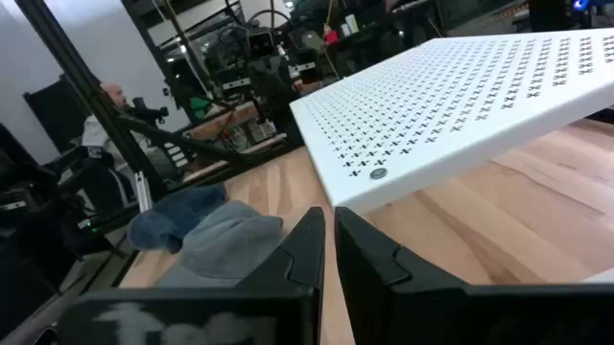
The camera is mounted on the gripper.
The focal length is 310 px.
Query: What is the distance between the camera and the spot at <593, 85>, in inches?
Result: 6.1 inches, roughly.
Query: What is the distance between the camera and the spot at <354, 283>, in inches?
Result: 3.3 inches, roughly.
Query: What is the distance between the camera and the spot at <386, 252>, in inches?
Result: 2.8 inches, roughly.
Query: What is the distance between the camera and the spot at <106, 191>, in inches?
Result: 32.1 inches, roughly.
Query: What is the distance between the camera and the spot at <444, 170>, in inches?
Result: 6.0 inches, roughly.
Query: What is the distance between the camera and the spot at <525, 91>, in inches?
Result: 7.0 inches, roughly.
